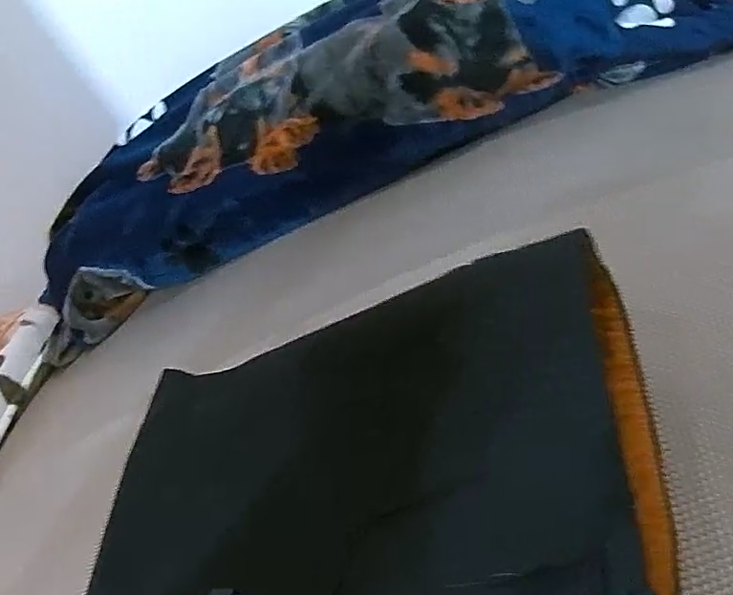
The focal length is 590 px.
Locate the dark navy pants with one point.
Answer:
[398,500]

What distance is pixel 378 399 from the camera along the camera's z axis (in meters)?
0.233

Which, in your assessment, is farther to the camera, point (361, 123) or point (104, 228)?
point (104, 228)

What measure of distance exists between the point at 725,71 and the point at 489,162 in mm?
228

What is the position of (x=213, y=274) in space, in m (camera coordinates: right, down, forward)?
(-0.163, -0.029, 0.624)

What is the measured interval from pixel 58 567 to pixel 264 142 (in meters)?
0.408

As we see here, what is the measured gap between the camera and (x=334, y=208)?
568mm

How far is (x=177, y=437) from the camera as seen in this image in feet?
1.060

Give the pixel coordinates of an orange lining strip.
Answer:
(636,423)

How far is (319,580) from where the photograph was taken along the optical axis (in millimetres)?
199

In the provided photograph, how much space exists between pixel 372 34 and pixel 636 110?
23.5 cm

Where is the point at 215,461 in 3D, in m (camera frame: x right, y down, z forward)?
(-0.078, 0.080, 0.285)

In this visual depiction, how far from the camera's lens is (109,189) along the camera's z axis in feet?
2.119

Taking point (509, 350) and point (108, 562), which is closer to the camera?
point (509, 350)

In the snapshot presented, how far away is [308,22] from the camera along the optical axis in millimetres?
583

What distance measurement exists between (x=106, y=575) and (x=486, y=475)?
0.231 m

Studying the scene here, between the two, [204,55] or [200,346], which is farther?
[204,55]

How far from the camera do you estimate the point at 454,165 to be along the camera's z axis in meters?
0.503

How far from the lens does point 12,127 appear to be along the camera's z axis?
2.374 feet
